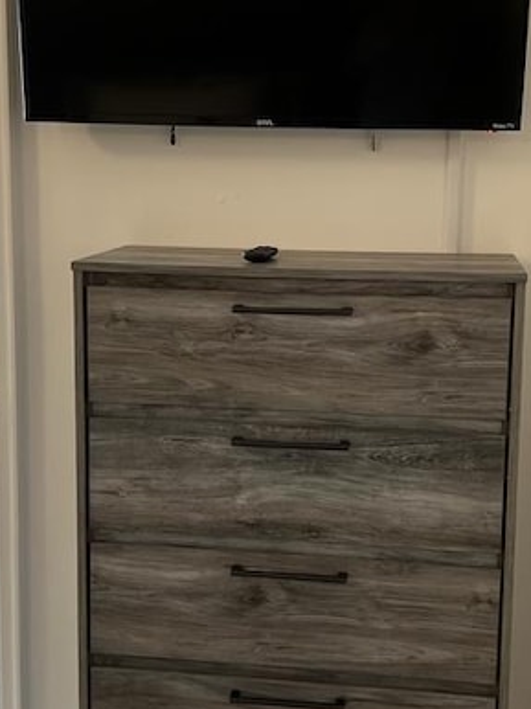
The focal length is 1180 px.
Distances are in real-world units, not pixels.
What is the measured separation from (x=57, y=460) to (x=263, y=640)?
2.18 feet

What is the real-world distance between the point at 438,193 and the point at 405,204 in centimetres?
7

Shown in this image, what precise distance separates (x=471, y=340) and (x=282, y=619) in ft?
1.98

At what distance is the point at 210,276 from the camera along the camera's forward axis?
2.03m

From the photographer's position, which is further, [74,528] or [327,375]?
[74,528]

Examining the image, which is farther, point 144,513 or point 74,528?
point 74,528

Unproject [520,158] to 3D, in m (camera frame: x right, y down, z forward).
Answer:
(0.49, -0.38, 2.28)

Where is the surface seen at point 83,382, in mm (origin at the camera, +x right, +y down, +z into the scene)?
(-325, 51, 2104)

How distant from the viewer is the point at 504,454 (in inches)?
79.4

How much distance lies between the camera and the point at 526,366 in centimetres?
235

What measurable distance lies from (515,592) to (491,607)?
15.7 inches

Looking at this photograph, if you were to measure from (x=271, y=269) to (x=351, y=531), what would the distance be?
1.58 feet

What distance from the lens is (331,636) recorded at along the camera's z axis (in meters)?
2.11

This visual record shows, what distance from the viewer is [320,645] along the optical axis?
2111 mm

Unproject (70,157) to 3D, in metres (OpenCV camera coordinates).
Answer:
(-0.40, -0.41, 2.41)

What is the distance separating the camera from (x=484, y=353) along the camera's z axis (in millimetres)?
1987

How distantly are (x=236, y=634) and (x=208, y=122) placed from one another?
0.96m

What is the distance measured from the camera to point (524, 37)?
212cm

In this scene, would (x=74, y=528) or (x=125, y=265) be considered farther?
(x=74, y=528)

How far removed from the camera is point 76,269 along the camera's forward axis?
2069mm

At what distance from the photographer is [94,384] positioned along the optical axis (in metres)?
2.10
